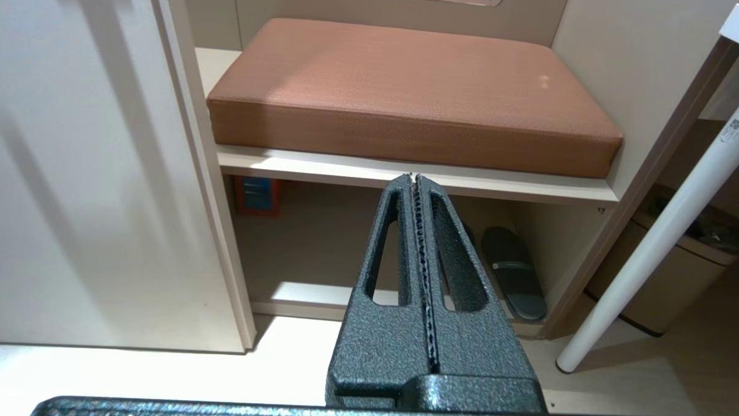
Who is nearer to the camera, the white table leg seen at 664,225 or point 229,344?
the white table leg seen at 664,225
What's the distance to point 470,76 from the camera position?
approximately 750 mm
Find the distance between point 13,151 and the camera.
approximately 517 mm
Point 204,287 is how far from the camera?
approximately 692 mm
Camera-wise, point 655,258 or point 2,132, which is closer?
point 2,132
